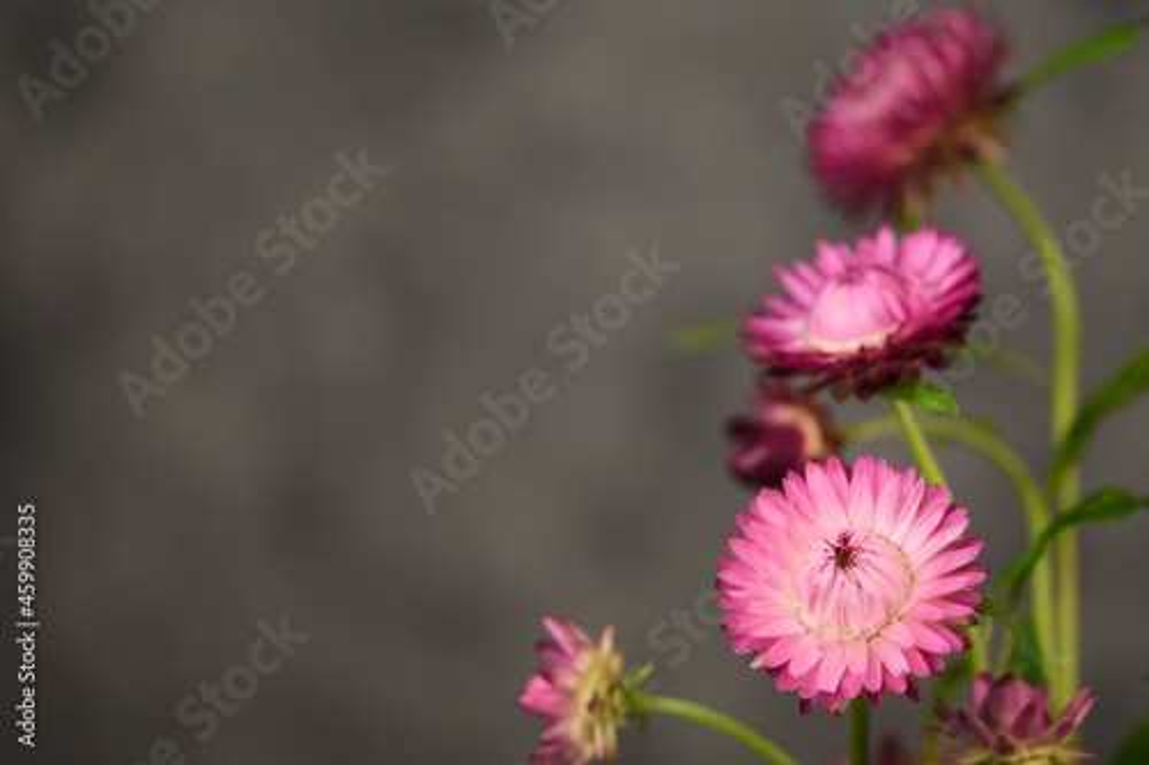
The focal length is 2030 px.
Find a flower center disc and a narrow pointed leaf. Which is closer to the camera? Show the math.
Flower center disc: pixel (851, 584), depth ~ 30.2 cm
Narrow pointed leaf: pixel (922, 398), depth ~ 33.2 cm
Compare the depths: 30.2 < 33.2
Closer to the camera: flower center disc
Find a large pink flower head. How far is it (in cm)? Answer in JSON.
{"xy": [851, 582], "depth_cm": 30.2}
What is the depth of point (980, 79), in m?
0.462
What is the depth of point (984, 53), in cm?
46.1
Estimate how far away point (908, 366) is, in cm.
33.6
